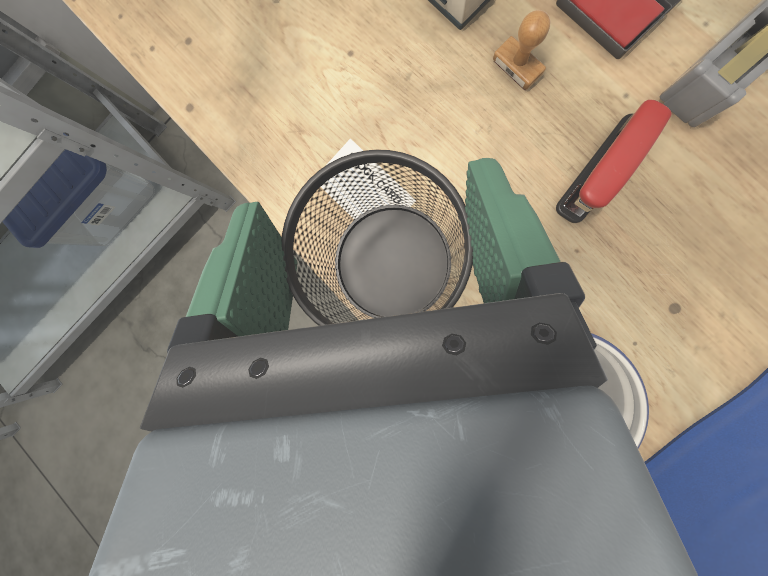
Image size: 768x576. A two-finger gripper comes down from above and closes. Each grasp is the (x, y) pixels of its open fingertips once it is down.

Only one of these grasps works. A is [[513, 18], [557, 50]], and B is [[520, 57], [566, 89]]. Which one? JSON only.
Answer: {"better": "A", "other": "finger_hits_object"}

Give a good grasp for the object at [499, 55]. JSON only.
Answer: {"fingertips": [[497, 37], [558, 47]]}

